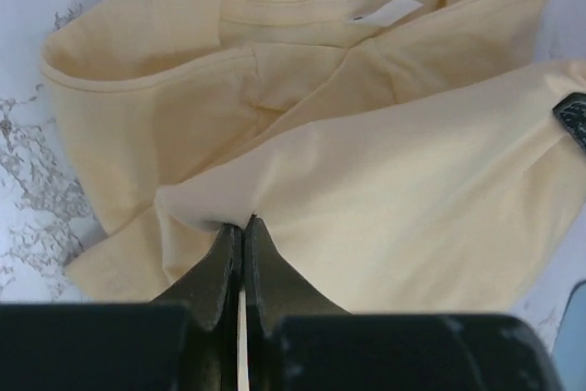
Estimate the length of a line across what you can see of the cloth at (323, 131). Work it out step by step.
Actual size ≈ 22.0 cm
Edge pixels: (74, 163), (552, 102)
Apparent size = √((552 - 74)² + (163 - 102)²) = 482 px
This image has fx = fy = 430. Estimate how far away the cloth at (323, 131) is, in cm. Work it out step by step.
Distance from the camera = focal length · actual size / apparent size = 430 · 22.0 / 482 = 19.6 cm
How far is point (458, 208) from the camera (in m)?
0.218
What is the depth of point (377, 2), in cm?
22.7
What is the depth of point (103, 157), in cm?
18.9
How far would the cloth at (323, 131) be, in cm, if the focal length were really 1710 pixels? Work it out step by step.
Distance from the camera = focal length · actual size / apparent size = 1710 · 22.0 / 482 = 78.0 cm
